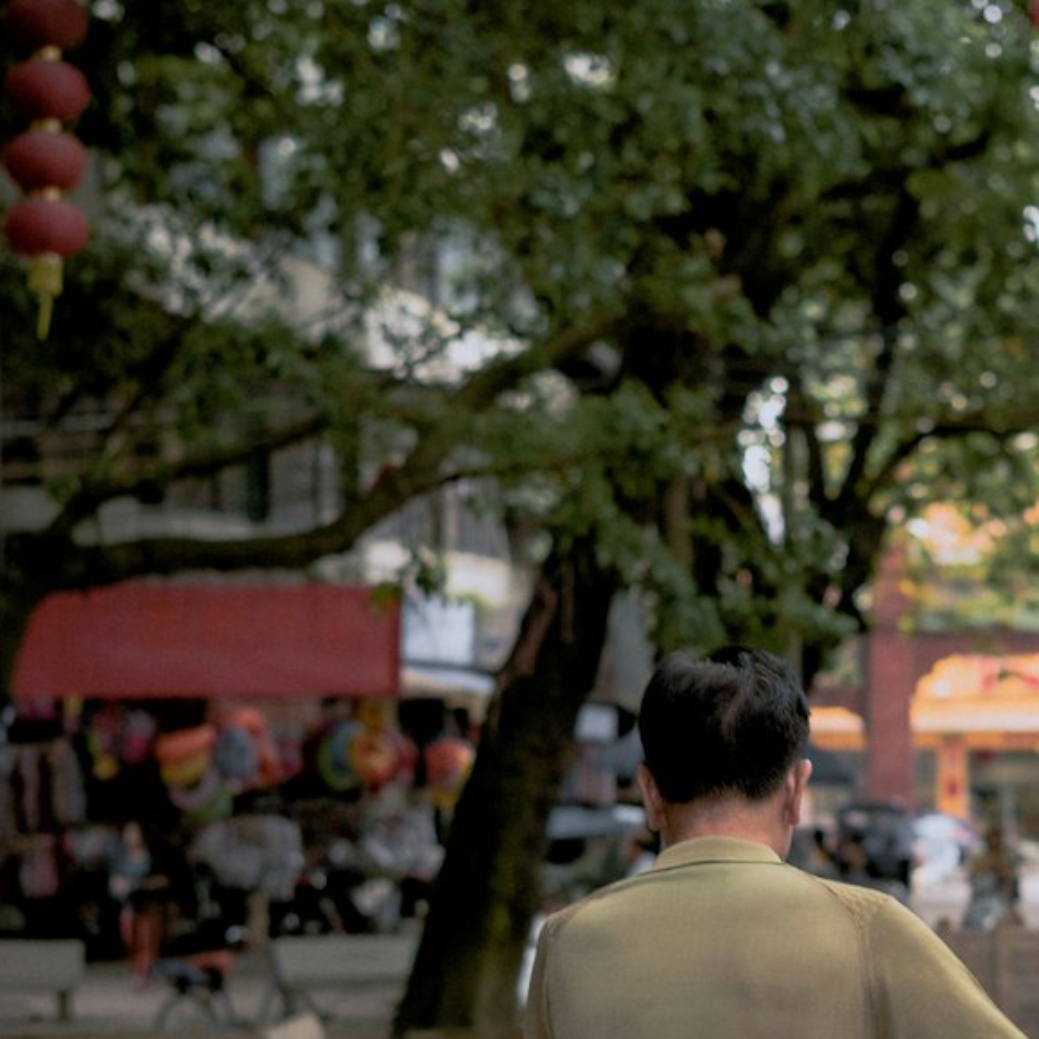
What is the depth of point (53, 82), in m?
12.219
